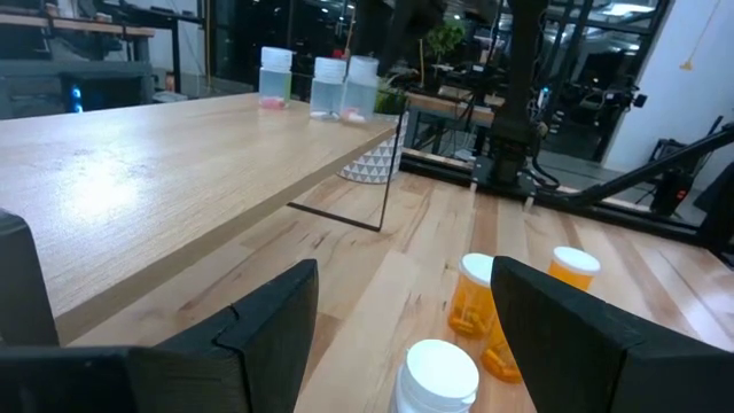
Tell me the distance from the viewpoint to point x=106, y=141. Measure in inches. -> It's roughly 9.3 in from the lens.
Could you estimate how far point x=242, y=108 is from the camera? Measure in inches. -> Looks like 15.3 in.
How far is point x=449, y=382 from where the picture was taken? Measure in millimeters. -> It's roughly 184 mm from the lens.
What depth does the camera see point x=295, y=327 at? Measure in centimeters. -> I'd estimate 8.3 cm.
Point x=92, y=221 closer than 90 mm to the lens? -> no
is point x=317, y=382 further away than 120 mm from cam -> yes
